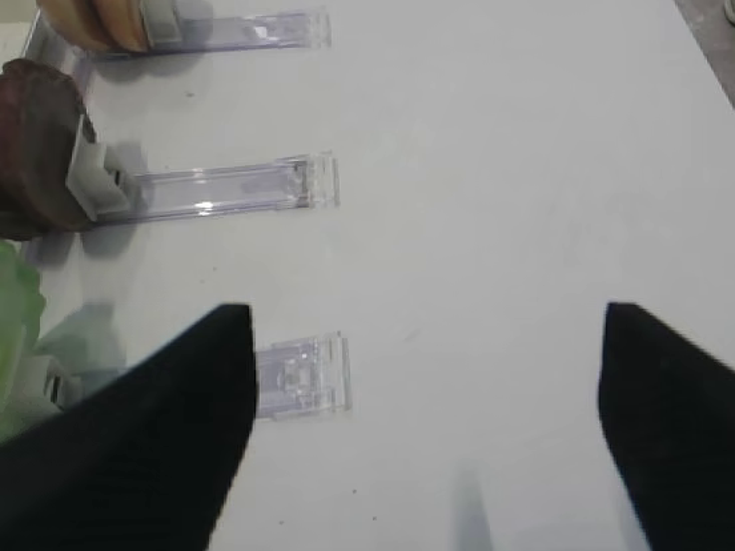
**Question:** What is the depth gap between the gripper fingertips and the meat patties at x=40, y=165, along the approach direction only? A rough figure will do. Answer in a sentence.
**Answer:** The forward distance from the fingertips along the gripper's pointing direction to the meat patties at x=40, y=165 is 17 cm.

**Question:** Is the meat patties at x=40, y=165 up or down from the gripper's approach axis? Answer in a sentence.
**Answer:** For pointing at the meat patties at x=40, y=165, the required vertical shift in gripper coordinates is down.

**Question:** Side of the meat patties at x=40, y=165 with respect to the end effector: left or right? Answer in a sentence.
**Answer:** Relative to the gripper, the meat patties at x=40, y=165 are on the left.

